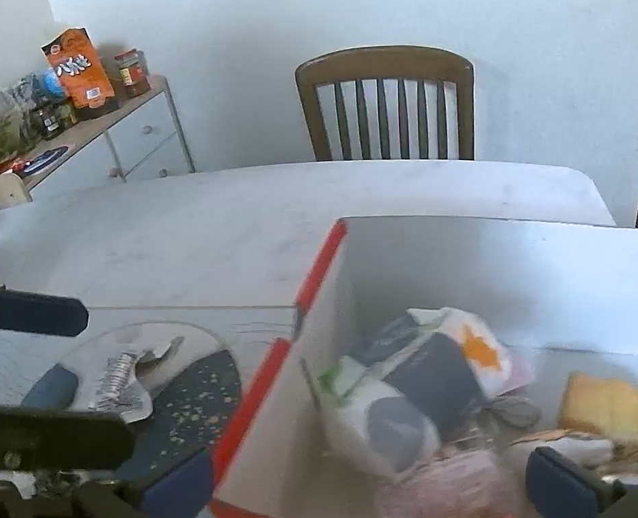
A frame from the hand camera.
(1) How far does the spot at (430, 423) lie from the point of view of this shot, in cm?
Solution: 23.9 cm.
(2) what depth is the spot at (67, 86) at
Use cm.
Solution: 122.3 cm.
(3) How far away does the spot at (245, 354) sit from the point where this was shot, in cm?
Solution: 41.0 cm.
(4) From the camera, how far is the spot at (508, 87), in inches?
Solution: 45.1 in.
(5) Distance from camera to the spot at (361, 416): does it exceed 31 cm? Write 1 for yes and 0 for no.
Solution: 0
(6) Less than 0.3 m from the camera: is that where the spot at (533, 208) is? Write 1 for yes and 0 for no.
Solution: 0
